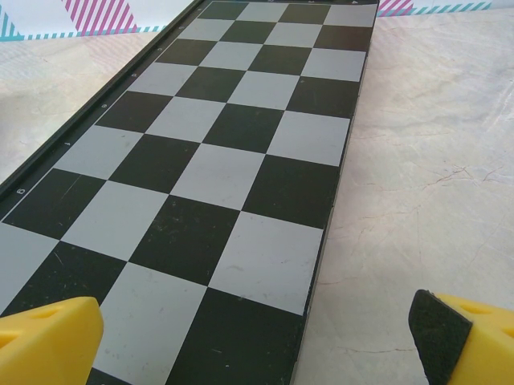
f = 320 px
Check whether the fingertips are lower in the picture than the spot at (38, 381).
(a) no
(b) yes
a
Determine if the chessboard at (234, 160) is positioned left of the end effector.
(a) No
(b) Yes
b
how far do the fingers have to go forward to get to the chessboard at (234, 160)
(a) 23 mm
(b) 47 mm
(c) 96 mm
c
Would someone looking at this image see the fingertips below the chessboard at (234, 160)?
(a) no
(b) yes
b
